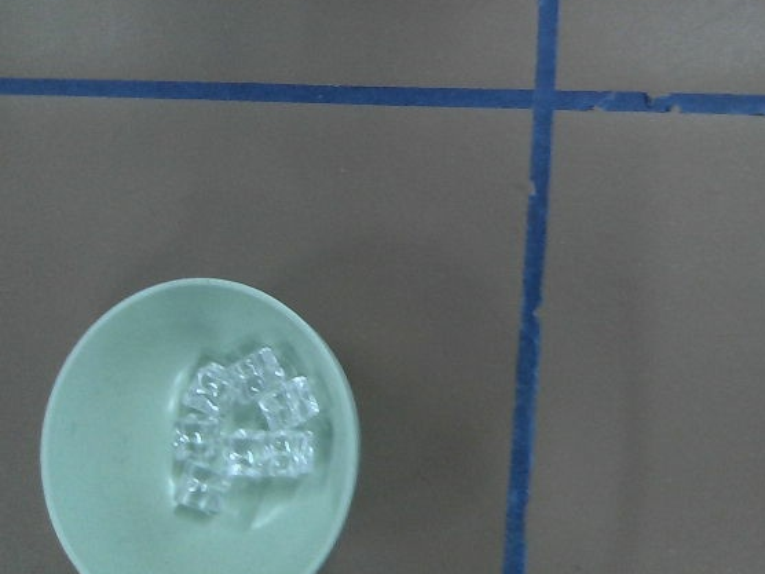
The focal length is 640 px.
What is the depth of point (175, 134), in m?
0.338
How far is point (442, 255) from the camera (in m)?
0.307
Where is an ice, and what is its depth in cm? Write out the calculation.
Pixel: (289, 405)
Edge pixels: (265, 415), (312, 394)
Apparent span = √((312 − 265)² + (415 − 394)²) = 51 px
Actual span ≈ 2.5 cm
Depth = focal length × actual span / apparent span = 640 × 2.5 / 51 = 31.4 cm
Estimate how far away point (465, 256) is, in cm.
30.5
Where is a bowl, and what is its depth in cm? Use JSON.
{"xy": [114, 402], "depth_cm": 28.8}
